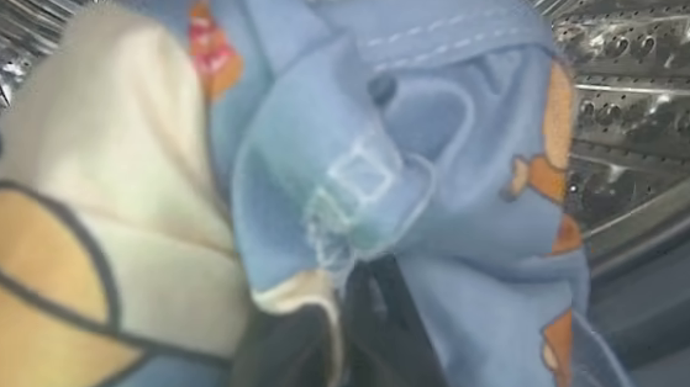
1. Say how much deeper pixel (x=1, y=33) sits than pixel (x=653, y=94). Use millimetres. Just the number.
64
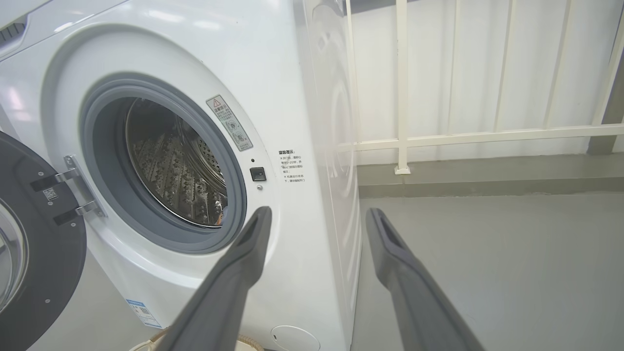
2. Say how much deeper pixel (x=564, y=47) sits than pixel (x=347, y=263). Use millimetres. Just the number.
305
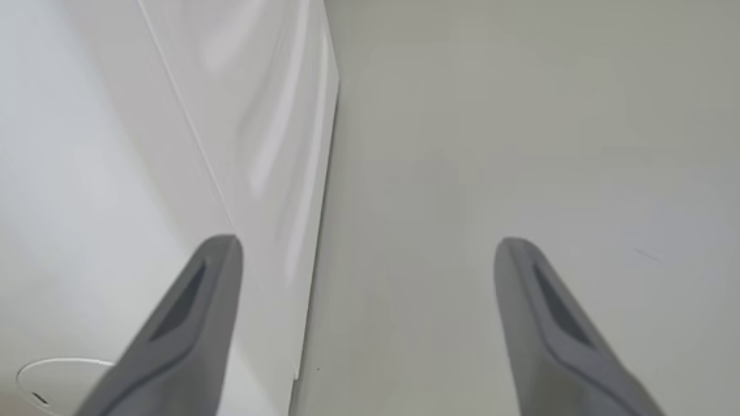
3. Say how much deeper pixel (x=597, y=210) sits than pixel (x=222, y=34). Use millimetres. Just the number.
205
